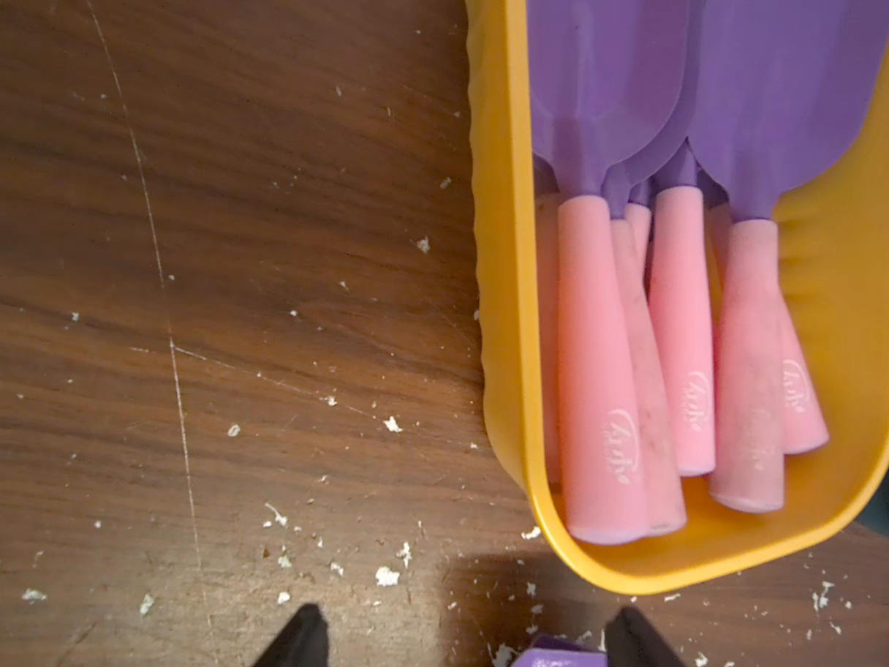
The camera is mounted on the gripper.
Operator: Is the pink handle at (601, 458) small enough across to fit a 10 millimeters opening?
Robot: nope
